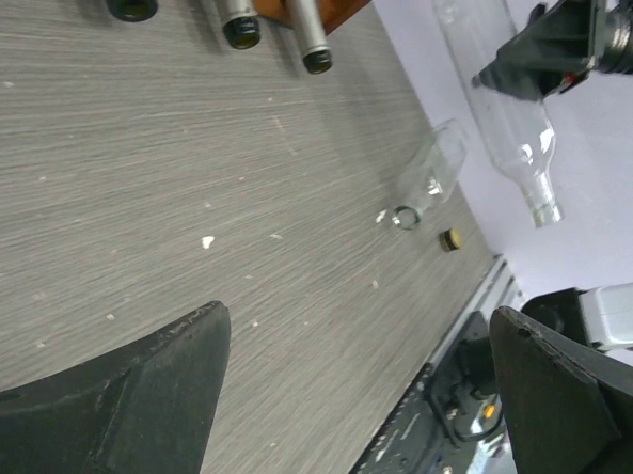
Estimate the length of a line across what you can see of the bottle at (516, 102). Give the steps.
Physical span ≈ 6.3 cm
Endpoints: (475, 118), (540, 94)
Span in the image = √((540 - 475)² + (118 - 94)²) = 69 px
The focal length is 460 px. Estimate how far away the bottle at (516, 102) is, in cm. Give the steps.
Distance = focal length · physical span / span in the image = 460 · 6.3 / 69 = 42.0 cm
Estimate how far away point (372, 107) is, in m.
0.576
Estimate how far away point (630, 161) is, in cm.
66.3
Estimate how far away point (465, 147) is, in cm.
64.0
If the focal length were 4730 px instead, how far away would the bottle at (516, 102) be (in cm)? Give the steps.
Distance = focal length · physical span / span in the image = 4730 · 6.3 / 69 = 431.9 cm
